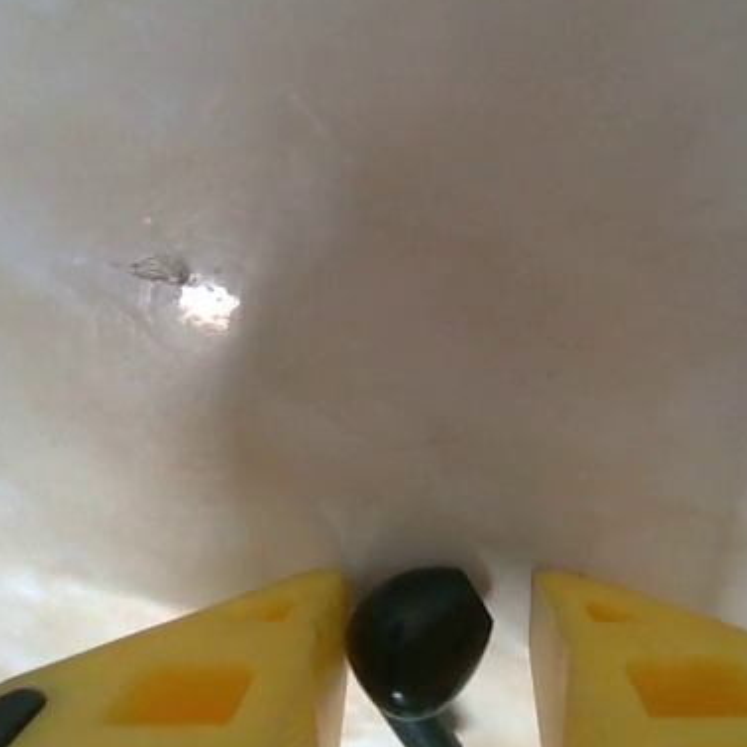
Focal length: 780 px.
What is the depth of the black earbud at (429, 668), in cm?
8.7
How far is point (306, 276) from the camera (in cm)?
7.7
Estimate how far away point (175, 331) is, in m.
0.080
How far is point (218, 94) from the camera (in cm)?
7.0
